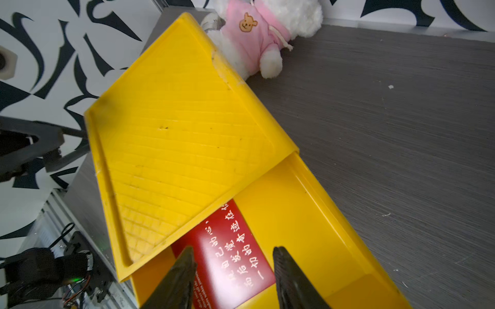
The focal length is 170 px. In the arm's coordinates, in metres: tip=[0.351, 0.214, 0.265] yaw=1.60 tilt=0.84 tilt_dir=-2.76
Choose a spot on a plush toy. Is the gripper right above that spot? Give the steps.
Plush toy: at (263, 24)
Where the gripper would land: (288, 228)
Offset right in the image ≈ -0.009 m
Offset up in the image ≈ 0.352 m
Image right, in the arm's axes = (cos(yaw), sin(yaw)) = (cos(1.60), sin(1.60)) = (-0.029, 1.000)
Image up, in the arm's axes = (-sin(yaw), cos(yaw)) = (-1.000, -0.029)
Move = offset right * image right + offset up * image up = -0.009 * (-0.029, 1.000) + 0.352 * (-1.000, -0.029) = (-0.352, -0.019) m
Target = tip + move = (0.351, 0.214) + (-0.352, -0.019) = (-0.001, 0.195) m
Distance to move = sqrt((-0.352)^2 + (-0.019)^2) = 0.353 m
Lined up (within 0.02 m)? 0.353 >= 0.02, so no
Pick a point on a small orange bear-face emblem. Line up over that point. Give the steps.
Small orange bear-face emblem: at (248, 23)
Where the gripper would land: (288, 228)
Offset right in the image ≈ -0.038 m
Offset up in the image ≈ 0.361 m
Image right, in the arm's axes = (cos(yaw), sin(yaw)) = (cos(1.60), sin(1.60)) = (-0.029, 1.000)
Image up, in the arm's axes = (-sin(yaw), cos(yaw)) = (-1.000, -0.029)
Move = offset right * image right + offset up * image up = -0.038 * (-0.029, 1.000) + 0.361 * (-1.000, -0.029) = (-0.360, -0.048) m
Target = tip + move = (0.351, 0.214) + (-0.360, -0.048) = (-0.009, 0.166) m
Distance to move = sqrt((-0.360)^2 + (-0.048)^2) = 0.363 m
Lined up to begin with (within 0.02 m)? 0.363 >= 0.02, so no
